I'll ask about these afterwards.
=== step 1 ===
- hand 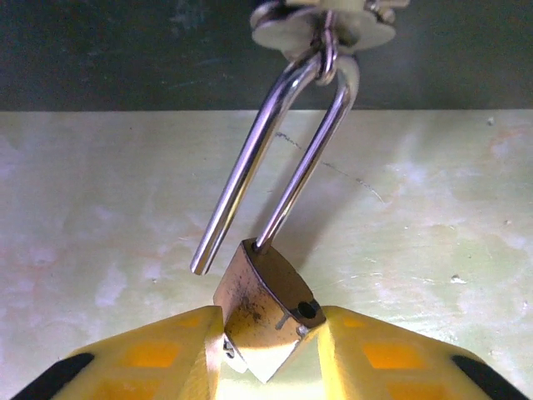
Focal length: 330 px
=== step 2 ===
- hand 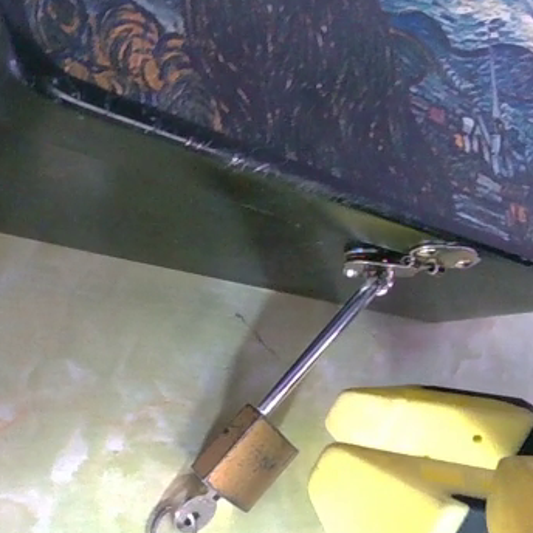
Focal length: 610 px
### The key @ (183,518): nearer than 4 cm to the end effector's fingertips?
nope

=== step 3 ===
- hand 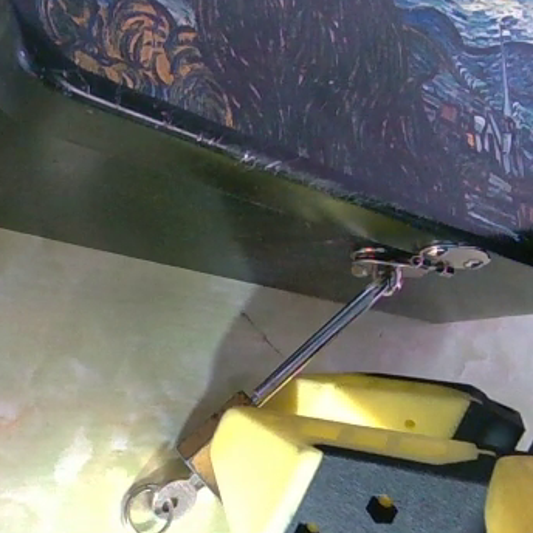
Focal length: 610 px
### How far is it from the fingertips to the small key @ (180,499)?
~10.0 cm

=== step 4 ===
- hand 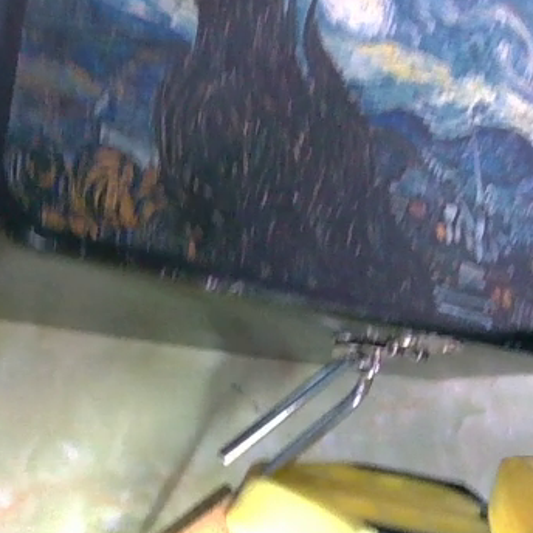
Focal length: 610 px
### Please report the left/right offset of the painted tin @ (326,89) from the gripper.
2.7 cm to the right

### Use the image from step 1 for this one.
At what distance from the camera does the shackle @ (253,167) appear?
~7.0 cm

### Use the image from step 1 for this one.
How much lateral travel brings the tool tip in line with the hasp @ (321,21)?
0.9 cm to the right

